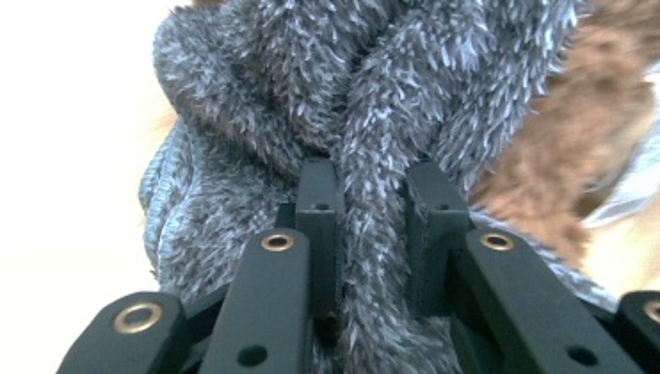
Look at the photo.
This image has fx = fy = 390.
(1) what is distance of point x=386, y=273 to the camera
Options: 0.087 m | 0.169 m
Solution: 0.087 m
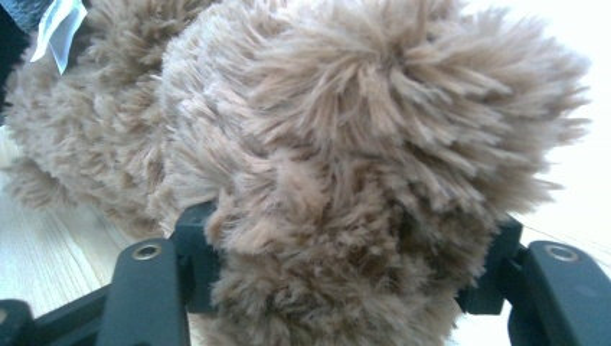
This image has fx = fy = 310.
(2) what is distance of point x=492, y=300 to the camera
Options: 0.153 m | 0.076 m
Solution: 0.076 m
